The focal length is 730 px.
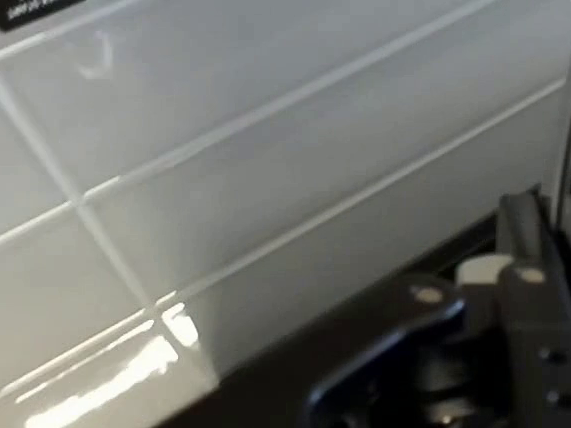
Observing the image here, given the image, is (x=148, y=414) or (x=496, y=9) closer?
(x=496, y=9)

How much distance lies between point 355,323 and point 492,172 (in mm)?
524

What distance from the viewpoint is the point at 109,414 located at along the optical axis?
1.900 ft

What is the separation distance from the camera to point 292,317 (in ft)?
1.97

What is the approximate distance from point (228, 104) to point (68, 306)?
0.17 metres

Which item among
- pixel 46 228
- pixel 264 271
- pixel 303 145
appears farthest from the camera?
pixel 264 271

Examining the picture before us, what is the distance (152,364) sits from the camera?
0.57 meters

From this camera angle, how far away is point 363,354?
0.10 m

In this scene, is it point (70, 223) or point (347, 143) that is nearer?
point (70, 223)

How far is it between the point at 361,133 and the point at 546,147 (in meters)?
0.19

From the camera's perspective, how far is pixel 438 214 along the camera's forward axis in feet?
1.99

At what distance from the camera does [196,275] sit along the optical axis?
0.55 m

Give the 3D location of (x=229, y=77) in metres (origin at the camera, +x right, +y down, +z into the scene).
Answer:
(-0.035, -0.089, 0.486)

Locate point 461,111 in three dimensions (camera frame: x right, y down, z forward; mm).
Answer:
(139, -81, 566)

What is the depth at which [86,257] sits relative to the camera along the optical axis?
0.51 metres

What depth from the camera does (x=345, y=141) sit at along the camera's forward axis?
0.54 metres

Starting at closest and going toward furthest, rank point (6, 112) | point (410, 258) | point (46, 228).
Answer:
point (6, 112), point (46, 228), point (410, 258)

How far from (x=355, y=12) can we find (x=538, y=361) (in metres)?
0.43

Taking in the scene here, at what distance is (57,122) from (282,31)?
0.15 m

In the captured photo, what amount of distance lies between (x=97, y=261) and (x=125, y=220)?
3.3 centimetres

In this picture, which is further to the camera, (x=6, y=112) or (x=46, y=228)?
(x=46, y=228)

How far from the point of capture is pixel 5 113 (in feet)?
1.48

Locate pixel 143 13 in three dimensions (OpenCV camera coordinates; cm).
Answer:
(-8.3, -12.0, 44.8)
